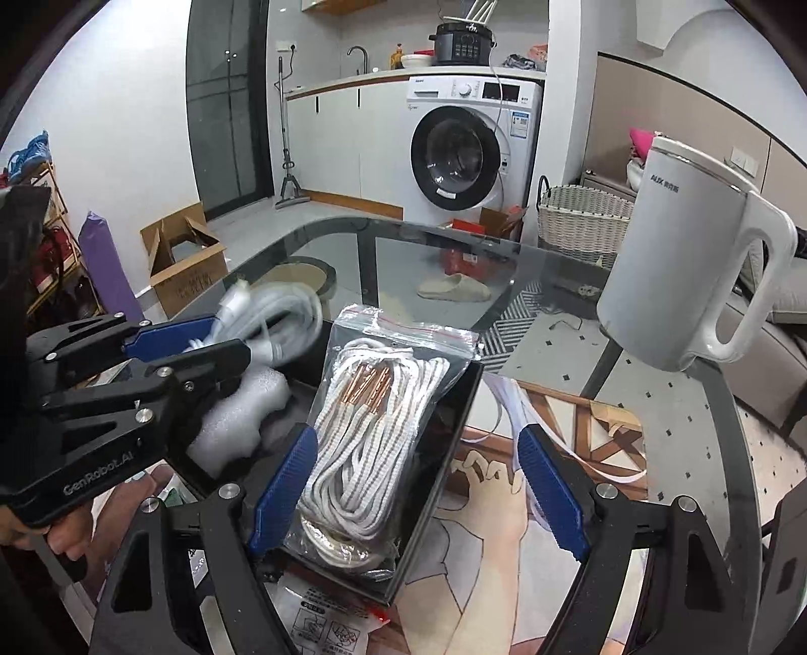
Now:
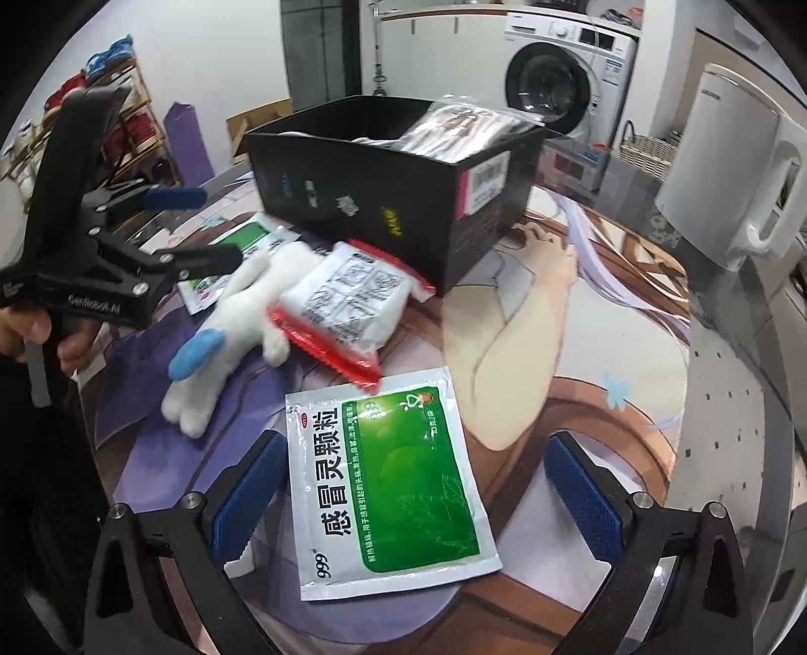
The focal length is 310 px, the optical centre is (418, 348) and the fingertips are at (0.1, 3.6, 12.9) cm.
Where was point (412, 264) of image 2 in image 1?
[357, 583]
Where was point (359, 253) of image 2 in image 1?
[305, 598]
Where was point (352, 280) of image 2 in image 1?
[313, 635]
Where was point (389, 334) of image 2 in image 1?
out of view
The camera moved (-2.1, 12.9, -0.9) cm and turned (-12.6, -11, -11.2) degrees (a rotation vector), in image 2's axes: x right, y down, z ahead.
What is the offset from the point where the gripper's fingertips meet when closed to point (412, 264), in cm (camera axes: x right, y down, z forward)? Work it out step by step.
In image 1: (357, 583)
Lens distortion: too large to triangulate
Depth ≈ 15.3 cm
Right of the camera ≈ -0.3 cm
Down from the camera ≈ -4.3 cm
From the fingertips = (right, down, depth) − fingertips = (-0.3, -4.3, 15.3) − (0.1, 3.6, 12.9) = (-0.4, -7.9, 2.4) cm
Would closing now pinch that exact spot? no
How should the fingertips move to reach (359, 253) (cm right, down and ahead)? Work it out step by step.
In image 1: (305, 598)
Lens distortion: too large to triangulate
Depth ≈ 14.3 cm
Right of the camera ≈ -2.9 cm
Down from the camera ≈ -4.6 cm
From the fingertips = (right, down, depth) − fingertips = (-2.9, -4.6, 14.3) − (0.1, 3.6, 12.9) = (-3.0, -8.2, 1.4) cm
Would closing now pinch that exact spot? no
